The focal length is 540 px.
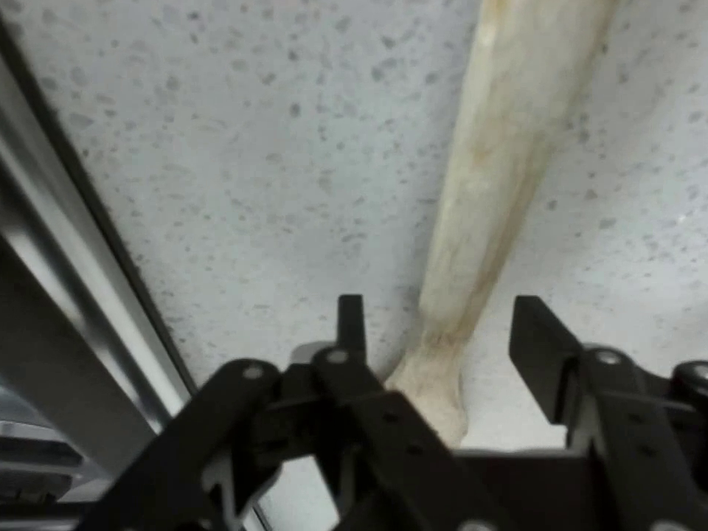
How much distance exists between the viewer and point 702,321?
201 mm

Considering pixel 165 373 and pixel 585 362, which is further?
pixel 165 373

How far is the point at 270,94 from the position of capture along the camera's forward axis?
11.8 cm

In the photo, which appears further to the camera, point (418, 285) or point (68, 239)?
point (418, 285)

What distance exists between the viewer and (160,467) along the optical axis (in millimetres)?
88

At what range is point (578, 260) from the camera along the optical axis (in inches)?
6.70

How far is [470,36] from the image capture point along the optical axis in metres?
0.110

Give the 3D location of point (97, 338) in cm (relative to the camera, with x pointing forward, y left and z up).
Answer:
(15.7, 7.6, -2.1)

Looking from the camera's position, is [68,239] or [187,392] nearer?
[68,239]

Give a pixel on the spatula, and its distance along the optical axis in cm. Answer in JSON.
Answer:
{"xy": [487, 199], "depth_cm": 13.8}

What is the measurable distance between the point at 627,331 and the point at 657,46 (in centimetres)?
12.3

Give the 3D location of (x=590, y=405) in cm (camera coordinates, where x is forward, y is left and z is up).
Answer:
(10.2, -4.4, -2.6)

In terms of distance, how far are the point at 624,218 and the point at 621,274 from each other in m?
0.029

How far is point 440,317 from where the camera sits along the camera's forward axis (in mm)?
178

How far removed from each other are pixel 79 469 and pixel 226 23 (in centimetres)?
15.5

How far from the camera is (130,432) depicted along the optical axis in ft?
0.635

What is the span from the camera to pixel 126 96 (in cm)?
11.6
